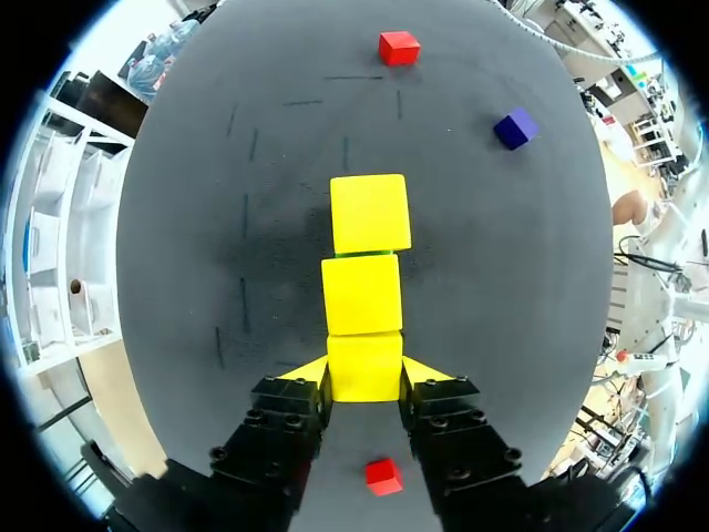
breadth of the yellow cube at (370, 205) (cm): 2.9
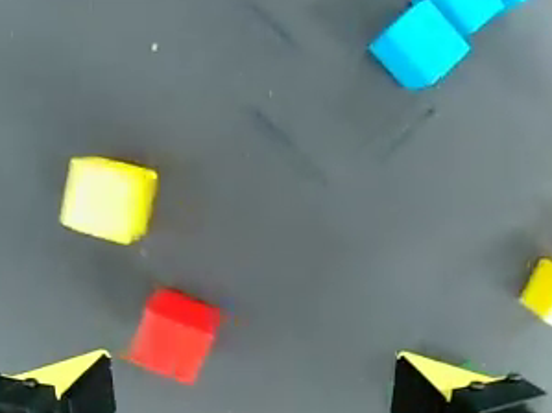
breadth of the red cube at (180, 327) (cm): 3.3
